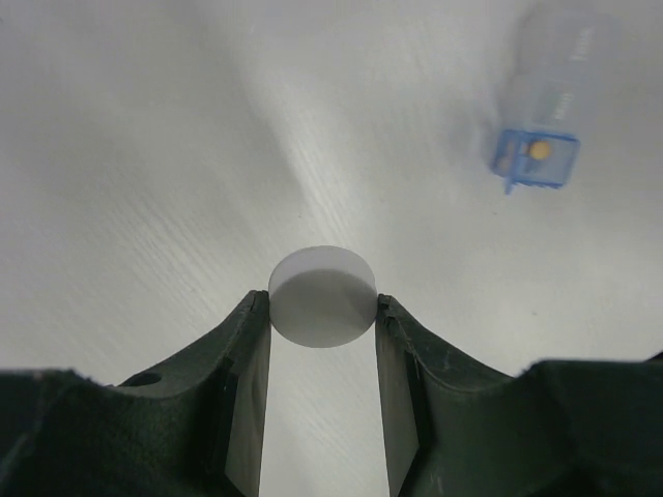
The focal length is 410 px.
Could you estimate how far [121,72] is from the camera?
0.580 feet

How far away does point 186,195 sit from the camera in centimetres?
20.3

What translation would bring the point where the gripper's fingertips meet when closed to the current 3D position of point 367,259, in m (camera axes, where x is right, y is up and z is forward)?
(0.024, 0.013, 0.091)

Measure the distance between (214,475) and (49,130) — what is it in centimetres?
17.8

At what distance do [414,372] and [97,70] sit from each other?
18.3 cm

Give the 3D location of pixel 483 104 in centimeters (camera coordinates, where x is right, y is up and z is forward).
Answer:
(8.1, 7.9, 21.8)

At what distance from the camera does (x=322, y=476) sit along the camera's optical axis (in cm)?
30.7

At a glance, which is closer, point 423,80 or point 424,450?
point 424,450

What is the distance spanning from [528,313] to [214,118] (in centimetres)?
24.1

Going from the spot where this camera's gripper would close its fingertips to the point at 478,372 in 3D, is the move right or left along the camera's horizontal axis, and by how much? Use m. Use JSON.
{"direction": "right", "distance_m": 0.031}

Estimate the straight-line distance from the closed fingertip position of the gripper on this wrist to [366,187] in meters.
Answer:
0.09

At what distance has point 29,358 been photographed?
219mm

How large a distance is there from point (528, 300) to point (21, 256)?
303 millimetres

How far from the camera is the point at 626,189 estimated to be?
0.859 feet

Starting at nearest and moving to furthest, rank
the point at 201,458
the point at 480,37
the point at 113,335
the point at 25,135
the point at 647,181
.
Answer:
the point at 201,458 → the point at 25,135 → the point at 480,37 → the point at 113,335 → the point at 647,181

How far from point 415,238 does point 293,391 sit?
128 mm

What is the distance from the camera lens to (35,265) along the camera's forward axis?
0.658 feet

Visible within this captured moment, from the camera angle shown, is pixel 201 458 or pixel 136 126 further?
pixel 136 126

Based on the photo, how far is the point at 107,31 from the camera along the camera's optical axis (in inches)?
6.70

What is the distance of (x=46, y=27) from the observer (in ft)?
0.54

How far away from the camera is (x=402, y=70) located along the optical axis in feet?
0.66

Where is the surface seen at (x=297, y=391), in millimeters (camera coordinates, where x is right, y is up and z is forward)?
(-23, -93, 268)

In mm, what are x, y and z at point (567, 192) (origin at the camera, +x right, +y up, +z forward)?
(147, 37, 253)

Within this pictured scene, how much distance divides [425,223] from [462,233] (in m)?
0.03

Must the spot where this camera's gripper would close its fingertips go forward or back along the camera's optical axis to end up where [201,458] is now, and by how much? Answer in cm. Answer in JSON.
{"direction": "back", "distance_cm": 8.7}

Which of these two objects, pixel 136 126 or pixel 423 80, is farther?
pixel 423 80

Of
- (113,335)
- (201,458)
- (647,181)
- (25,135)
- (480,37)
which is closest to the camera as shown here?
(201,458)
